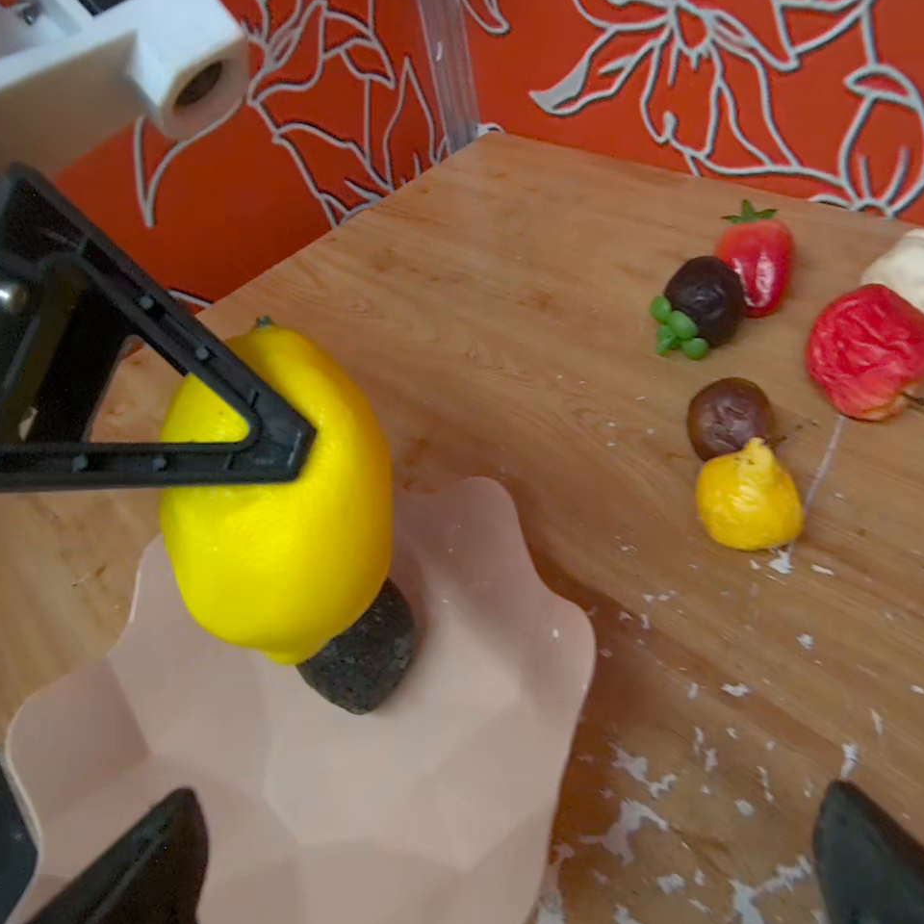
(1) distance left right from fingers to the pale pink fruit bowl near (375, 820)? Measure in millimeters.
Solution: Left by 59mm.
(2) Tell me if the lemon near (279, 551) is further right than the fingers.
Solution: No.
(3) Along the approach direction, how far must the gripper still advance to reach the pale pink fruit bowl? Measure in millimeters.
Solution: 131mm.
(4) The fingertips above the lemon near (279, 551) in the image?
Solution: No.
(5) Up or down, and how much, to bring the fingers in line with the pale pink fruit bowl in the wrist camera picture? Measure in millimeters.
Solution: Down by 188mm.
